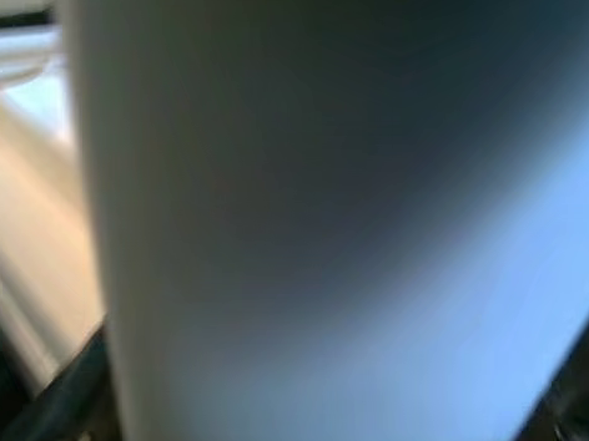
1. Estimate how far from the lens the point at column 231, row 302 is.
The camera is 5.6 cm from the point at column 231, row 302.
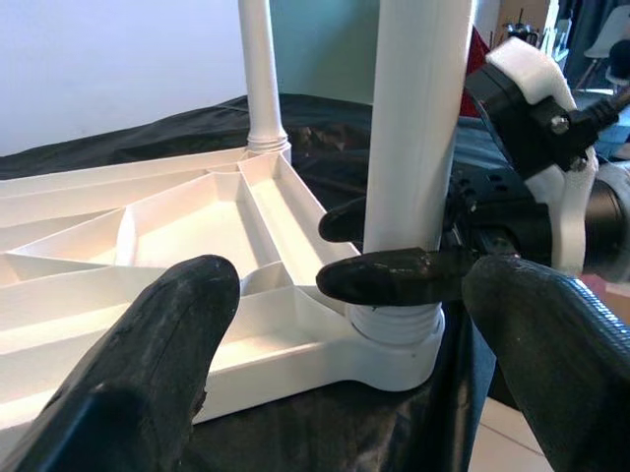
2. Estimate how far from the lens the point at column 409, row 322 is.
The camera is 20.3 cm from the point at column 409, row 322.
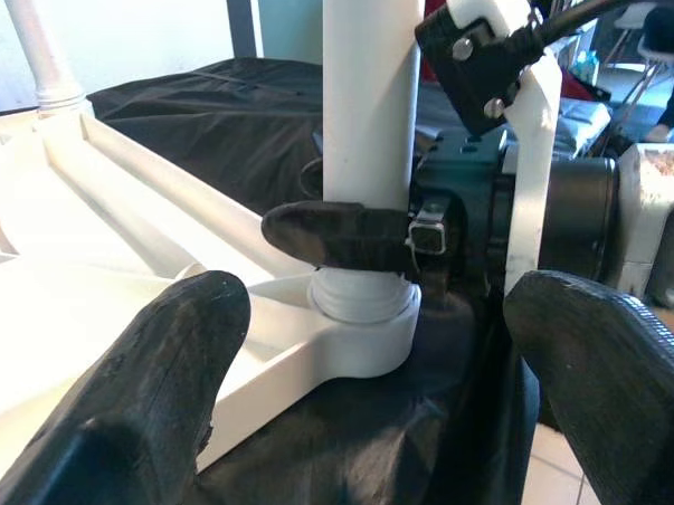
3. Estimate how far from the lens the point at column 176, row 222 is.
The camera is 30.9 cm from the point at column 176, row 222.
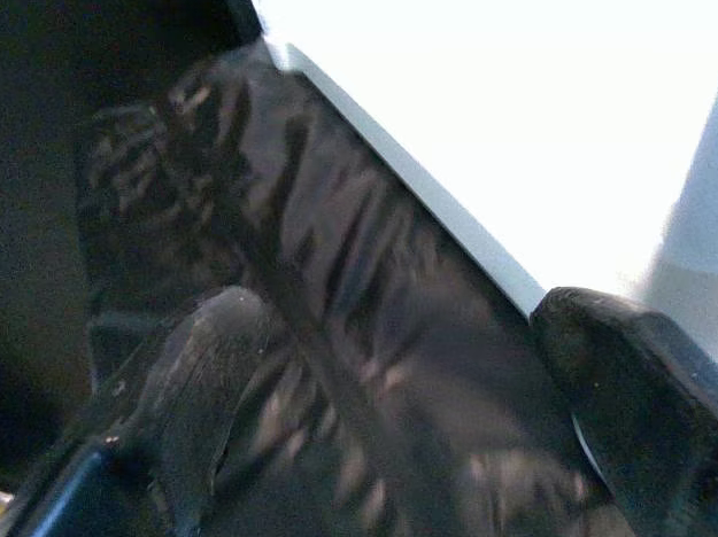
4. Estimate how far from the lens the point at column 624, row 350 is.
The camera is 7.2 cm from the point at column 624, row 350.
